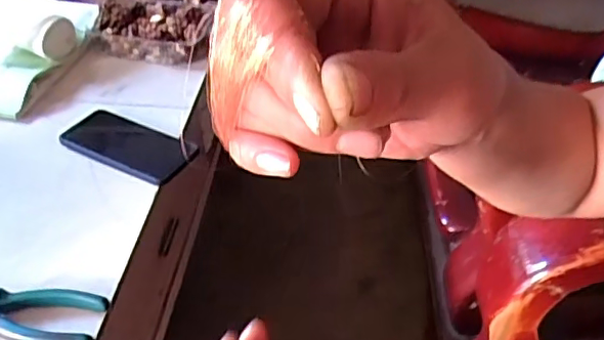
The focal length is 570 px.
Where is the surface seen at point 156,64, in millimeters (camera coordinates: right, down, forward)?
(-202, -148, 838)

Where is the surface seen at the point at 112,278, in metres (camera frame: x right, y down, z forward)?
(-0.178, 0.103, 0.557)

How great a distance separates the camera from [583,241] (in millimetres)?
474

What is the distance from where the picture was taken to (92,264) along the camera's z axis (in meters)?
0.570

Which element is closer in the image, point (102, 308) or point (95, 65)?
point (102, 308)

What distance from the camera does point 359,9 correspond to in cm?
18.3

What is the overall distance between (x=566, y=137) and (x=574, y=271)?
0.183 m

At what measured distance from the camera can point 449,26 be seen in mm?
196

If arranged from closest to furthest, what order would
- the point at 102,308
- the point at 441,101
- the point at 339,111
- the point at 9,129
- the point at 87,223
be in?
the point at 339,111 → the point at 441,101 → the point at 102,308 → the point at 87,223 → the point at 9,129

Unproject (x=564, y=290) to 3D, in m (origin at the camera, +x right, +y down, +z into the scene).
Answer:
(0.231, 0.106, 0.478)

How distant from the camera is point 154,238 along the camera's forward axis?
0.862 m

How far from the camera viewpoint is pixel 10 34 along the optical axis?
810 millimetres

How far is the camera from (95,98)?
2.527ft

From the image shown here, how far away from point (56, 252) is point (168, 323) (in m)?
0.354

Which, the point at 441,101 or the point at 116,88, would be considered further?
the point at 116,88

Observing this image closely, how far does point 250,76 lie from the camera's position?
165 millimetres

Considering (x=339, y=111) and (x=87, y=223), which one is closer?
(x=339, y=111)

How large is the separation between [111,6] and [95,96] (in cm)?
15.2

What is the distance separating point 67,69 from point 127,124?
0.139 meters

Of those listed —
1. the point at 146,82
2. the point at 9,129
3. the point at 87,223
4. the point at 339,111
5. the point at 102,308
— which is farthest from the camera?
the point at 146,82

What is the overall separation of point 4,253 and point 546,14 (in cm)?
203.6

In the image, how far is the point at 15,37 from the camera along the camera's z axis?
31.77 inches

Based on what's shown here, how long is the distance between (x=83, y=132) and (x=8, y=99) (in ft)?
0.381
